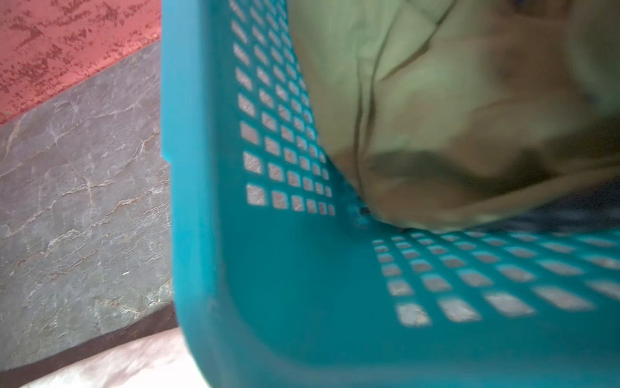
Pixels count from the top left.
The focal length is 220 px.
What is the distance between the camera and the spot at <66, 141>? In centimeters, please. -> About 23.5 centimeters
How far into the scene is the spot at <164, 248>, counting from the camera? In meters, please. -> About 0.179 meters
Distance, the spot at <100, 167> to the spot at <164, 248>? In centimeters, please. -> About 11.5 centimeters
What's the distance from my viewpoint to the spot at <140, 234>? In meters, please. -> About 0.187 meters
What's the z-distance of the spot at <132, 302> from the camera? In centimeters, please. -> About 17.6 centimeters
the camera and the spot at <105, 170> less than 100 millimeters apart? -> No
